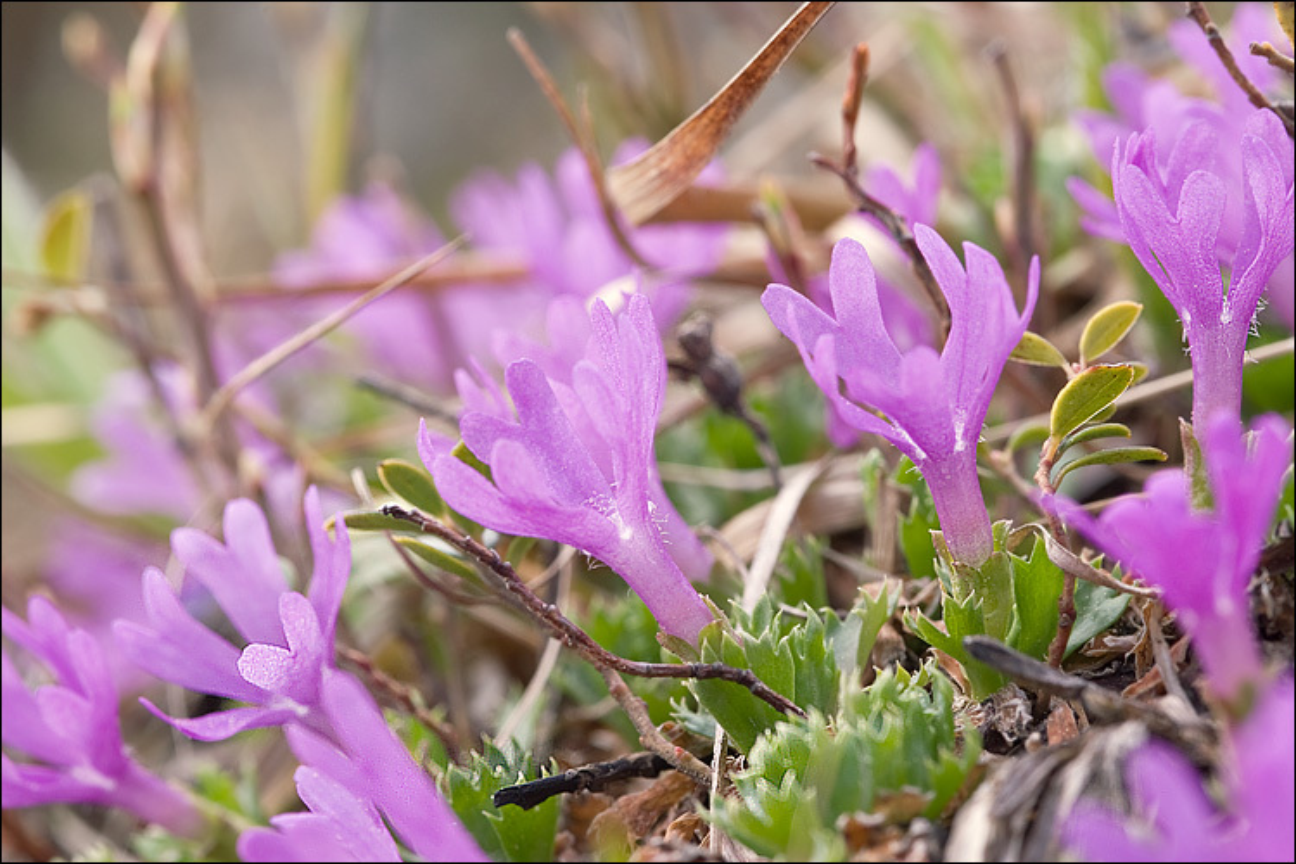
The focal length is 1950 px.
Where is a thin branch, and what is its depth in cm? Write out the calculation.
Location: (572, 629)
Edge pixels: (382, 512), (800, 716)
Span in the image = sqrt((800 - 382)^2 + (716 - 512)^2) = 465 px
Real span: about 3.2 cm
Depth = focal length * real span / span in the image = 1950 * 3.2 / 465 = 13.4 cm
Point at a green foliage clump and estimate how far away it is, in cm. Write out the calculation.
Location: (849, 768)
Edge pixels: (721, 826), (952, 716)
Span in the image = sqrt((952 - 721)^2 + (826 - 716)^2) = 256 px
Real span: about 1.6 cm
Depth = focal length * real span / span in the image = 1950 * 1.6 / 256 = 12.2 cm
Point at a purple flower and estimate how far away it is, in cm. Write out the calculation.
Location: (579, 474)
Edge pixels: (531, 360), (679, 636)
Span in the image = sqrt((679 - 531)^2 + (636 - 360)^2) = 313 px
Real span: about 2.1 cm
Depth = focal length * real span / span in the image = 1950 * 2.1 / 313 = 13.1 cm
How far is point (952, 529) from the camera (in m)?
0.134
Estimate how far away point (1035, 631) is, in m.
0.138
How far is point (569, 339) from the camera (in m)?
0.165
